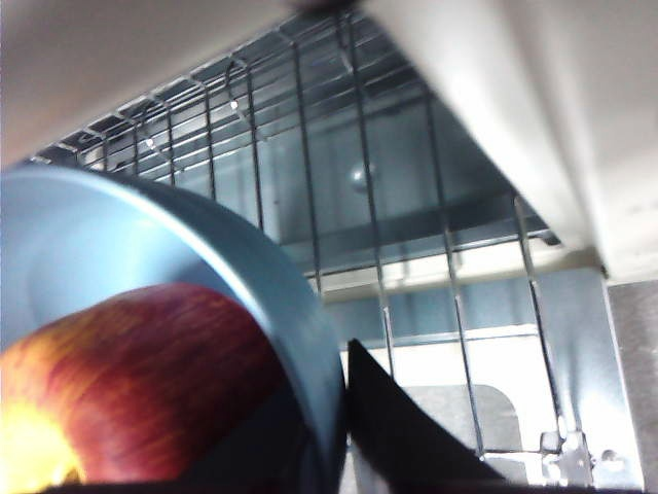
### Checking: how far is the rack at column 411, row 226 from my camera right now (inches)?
8.8 inches.

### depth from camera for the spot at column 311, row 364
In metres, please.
0.082 metres.

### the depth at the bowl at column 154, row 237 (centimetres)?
12.6 centimetres.

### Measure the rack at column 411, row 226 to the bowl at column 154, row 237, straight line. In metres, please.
0.129 metres.

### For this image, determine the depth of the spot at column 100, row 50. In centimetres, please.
9.7 centimetres.

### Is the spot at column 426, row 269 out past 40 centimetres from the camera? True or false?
False.

